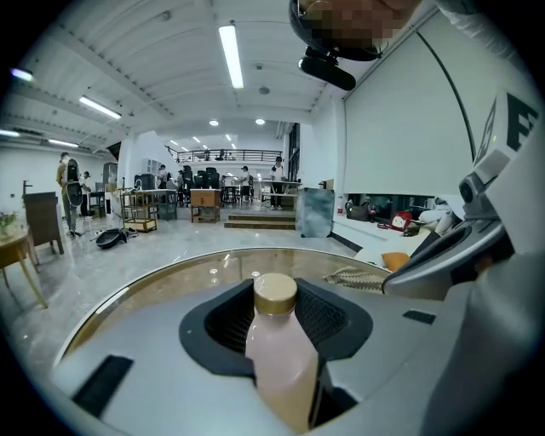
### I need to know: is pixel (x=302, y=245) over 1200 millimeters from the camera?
yes

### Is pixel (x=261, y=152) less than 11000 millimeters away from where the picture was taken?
yes

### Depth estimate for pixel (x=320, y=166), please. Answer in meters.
around 2.44 meters

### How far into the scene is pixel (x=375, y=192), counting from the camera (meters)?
around 1.31 meters

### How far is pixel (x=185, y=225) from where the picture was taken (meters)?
around 2.31 meters

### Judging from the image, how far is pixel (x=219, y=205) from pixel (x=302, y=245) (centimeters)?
around 211 centimeters

